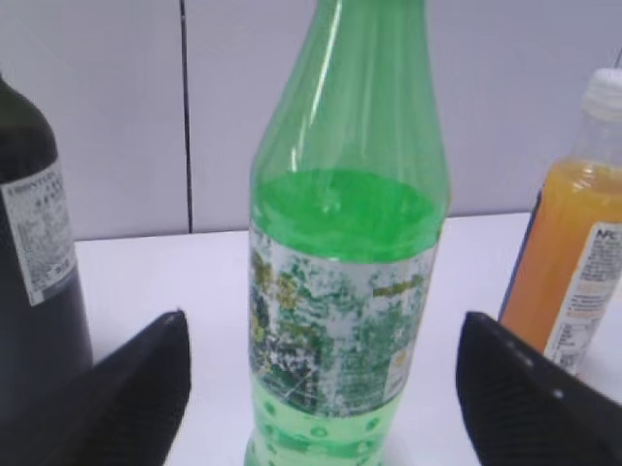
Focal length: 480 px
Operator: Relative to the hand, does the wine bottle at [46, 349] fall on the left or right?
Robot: left
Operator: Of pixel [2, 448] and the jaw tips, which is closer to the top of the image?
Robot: the jaw tips
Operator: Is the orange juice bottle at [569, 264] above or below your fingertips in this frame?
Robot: above
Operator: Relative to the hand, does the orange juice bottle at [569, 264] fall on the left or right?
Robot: right
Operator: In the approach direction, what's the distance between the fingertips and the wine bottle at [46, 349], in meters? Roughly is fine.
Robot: 0.08 meters
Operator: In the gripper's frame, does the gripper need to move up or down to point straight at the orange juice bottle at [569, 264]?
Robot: down
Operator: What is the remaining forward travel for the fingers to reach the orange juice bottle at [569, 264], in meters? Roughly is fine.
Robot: 0.12 meters
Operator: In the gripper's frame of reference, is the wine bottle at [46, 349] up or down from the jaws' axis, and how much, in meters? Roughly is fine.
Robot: 0.06 meters down
